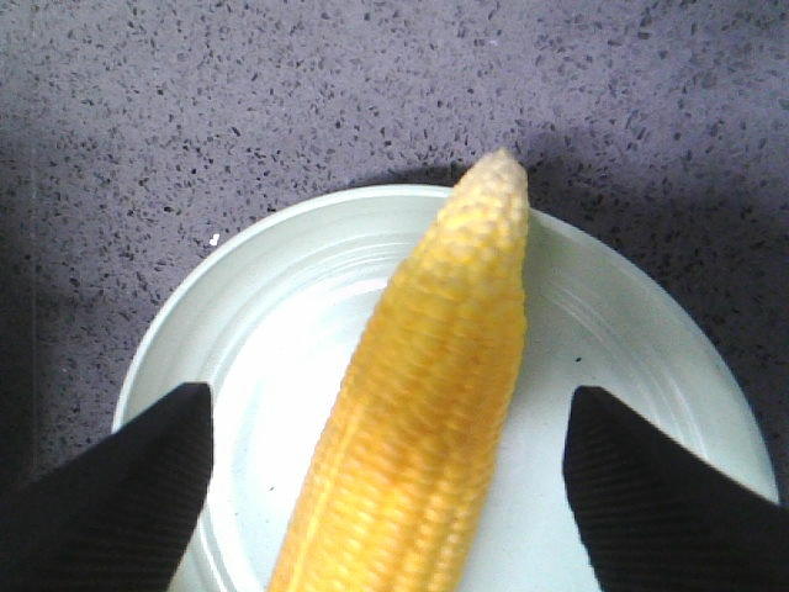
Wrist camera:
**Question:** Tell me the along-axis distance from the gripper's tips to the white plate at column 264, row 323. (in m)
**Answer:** About 0.087 m along the axis.

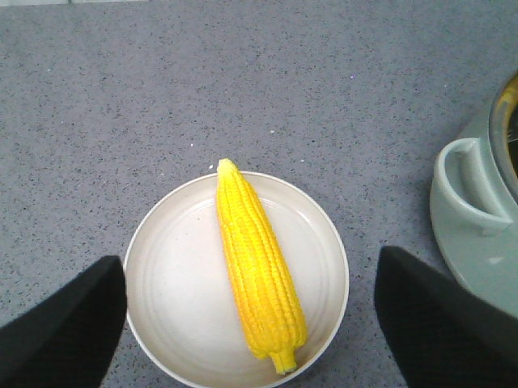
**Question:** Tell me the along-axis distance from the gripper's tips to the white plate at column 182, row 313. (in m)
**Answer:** About 0.182 m along the axis.

